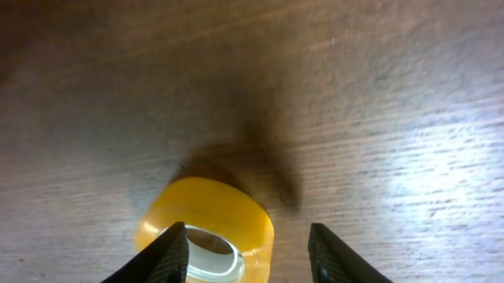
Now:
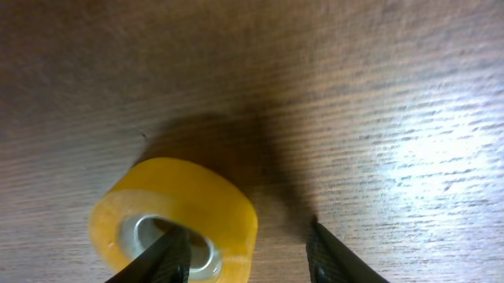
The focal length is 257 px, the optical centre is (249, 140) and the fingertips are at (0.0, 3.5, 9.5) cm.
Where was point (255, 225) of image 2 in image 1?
[271, 234]
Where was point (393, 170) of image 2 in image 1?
[387, 199]
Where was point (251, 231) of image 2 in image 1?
[269, 239]
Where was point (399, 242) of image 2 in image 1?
[394, 259]
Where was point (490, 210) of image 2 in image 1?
[469, 233]
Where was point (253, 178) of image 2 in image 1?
[271, 202]
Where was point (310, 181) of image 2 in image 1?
[318, 206]
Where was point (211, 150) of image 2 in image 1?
[236, 178]
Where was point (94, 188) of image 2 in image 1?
[134, 207]
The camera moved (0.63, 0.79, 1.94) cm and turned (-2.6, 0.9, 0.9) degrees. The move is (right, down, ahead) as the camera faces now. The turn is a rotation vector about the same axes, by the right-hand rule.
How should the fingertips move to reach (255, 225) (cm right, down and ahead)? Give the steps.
Same point in image 1: (271, 234)
Lens distortion: small
Without the rotation = (271, 234) rotated by (2.6, -0.9, -0.9) degrees = (268, 221)
Shift in x = 268 - 255 = 13 px
Pixels from centre = 268 - 249 = 19 px
Depth = (focal length · move right - pixels from centre · move ahead) / shift = (257 · 0.63 - 19 · 1.94) / 13 = (161.91 - 36.86) / 13 = 125.05 / 13 = 9.6 cm
Right of the camera = (x - centre x) · depth / focal length = (255 - 249) · 9.6 / 257 = 0.2 cm
Down from the camera = (y - centre y) · depth / focal length = (225 - 140) · 9.6 / 257 = 3.2 cm
Offset = (right, down, depth) - fingertips = (0.2, 3.2, 9.6) - (0.0, 3.5, 9.5) = (0.2, -0.3, 0.1) cm
Between the fingers? yes
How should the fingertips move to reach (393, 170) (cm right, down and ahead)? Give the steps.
Same point in image 1: (387, 199)
Lens distortion: small
Without the rotation = (387, 199) rotated by (2.6, -0.9, -0.9) degrees = (381, 184)
Shift in y = 184 - 170 = 14 px
Pixels from centre = 184 - 140 = 44 px
Depth = (focal length · move down - pixels from centre · move ahead) / shift = (257 · 0.79 - 44 · 1.94) / 14 = (203.03 - 85.36) / 14 = 117.67 / 14 = 8.4 cm
Right of the camera = (x - centre x) · depth / focal length = (393 - 249) · 8.4 / 257 = 4.7 cm
Down from the camera = (y - centre y) · depth / focal length = (170 - 140) · 8.4 / 257 = 1.0 cm
Offset = (right, down, depth) - fingertips = (4.7, 1.0, 8.4) - (0.0, 3.5, 9.5) = (4.7, -2.5, -1.1) cm
Between the fingers? no
